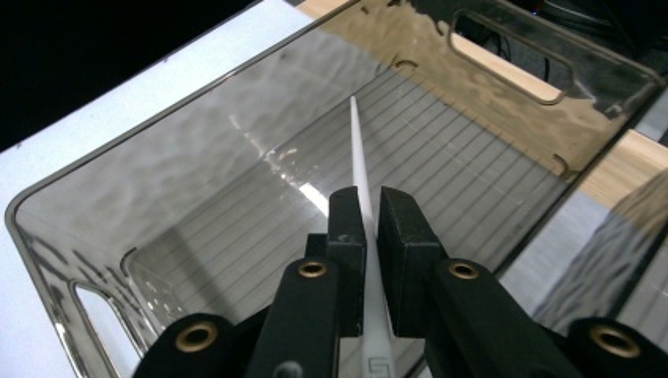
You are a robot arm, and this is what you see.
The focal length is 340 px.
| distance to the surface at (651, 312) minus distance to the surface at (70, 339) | 6 centimeters |
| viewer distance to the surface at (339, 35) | 22 centimeters |
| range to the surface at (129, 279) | 20 centimeters |
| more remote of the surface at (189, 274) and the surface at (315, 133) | the surface at (315, 133) |
